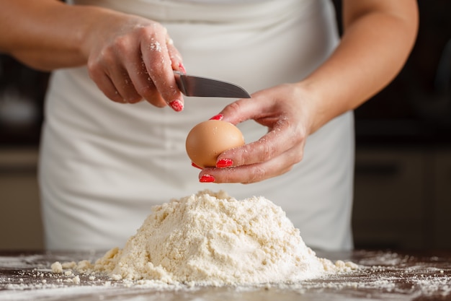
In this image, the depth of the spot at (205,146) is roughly 931 millimetres.
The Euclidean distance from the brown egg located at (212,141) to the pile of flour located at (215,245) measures 96 millimetres.
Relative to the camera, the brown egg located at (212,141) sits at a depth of 929 millimetres.
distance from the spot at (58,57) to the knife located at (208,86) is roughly 234 millimetres
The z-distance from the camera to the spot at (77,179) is 1222 millimetres.
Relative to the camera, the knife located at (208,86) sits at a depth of 950 millimetres.
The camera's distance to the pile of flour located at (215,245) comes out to 909 millimetres.
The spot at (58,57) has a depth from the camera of 1107 millimetres.
